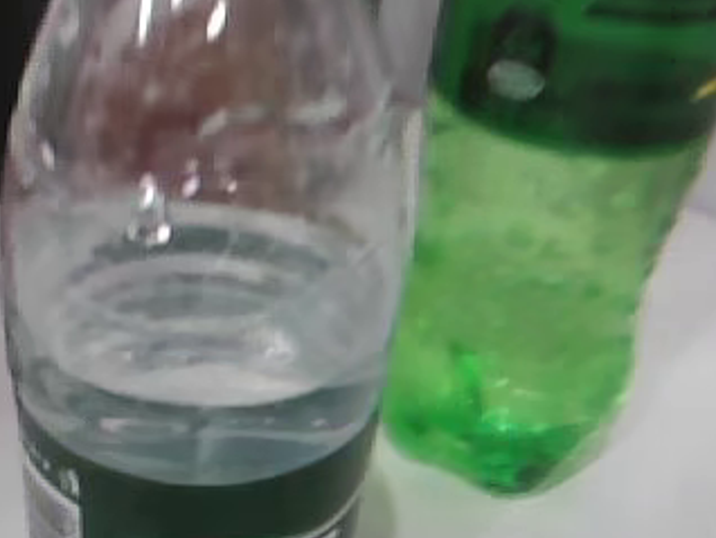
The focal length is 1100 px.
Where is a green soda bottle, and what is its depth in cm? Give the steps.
Position in the image: (568, 169)
Edges: (427, 138), (676, 218)
Size in pixels = √((676 − 427)² + (218 − 138)²) = 262 px
Real size ≈ 5.3 cm
Depth = focal length × real size ÷ size in pixels = 1100 × 5.3 ÷ 262 = 22.3 cm
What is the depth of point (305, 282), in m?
0.138
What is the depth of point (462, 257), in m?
0.232
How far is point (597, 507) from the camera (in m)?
0.253
